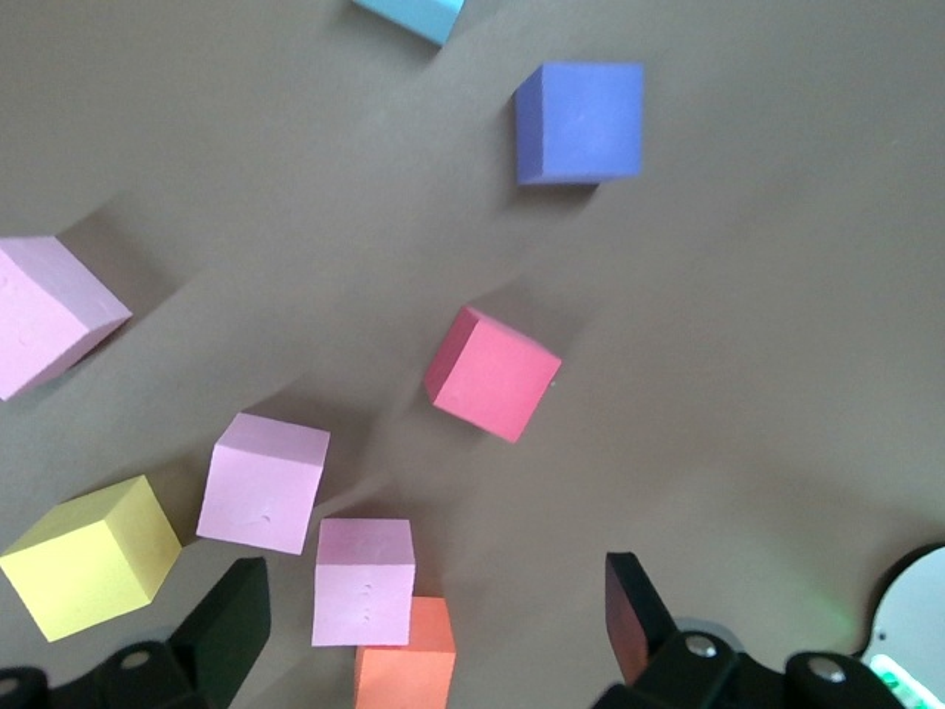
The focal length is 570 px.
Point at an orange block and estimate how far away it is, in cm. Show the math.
Location: (411, 675)
Opposite edges: (358, 652), (455, 652)
Apparent size = 455 - 358 = 97 px
True size ≈ 6.5 cm
Depth = focal length · true size / apparent size = 570 · 6.5 / 97 = 38.2 cm
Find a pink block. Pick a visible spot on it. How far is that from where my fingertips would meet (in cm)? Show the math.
Where the fingertips would meet: at (438, 565), depth ≈ 16.4 cm
Pink block: at (490, 372), depth ≈ 34.4 cm
Forward = object depth - fingertip depth = 34.4 - 16.4 = 18.0 cm
Right of the fingertips ≈ 2.0 cm
Down from the fingertips ≈ -5.0 cm
Total distance = √(forward² + right² + down²) = √(18.0² + 2.0² + (-5.0)²) = 18.8 cm
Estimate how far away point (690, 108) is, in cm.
38.8
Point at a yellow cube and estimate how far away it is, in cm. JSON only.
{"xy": [93, 562], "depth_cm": 32.4}
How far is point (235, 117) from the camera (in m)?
0.341
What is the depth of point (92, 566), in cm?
32.5
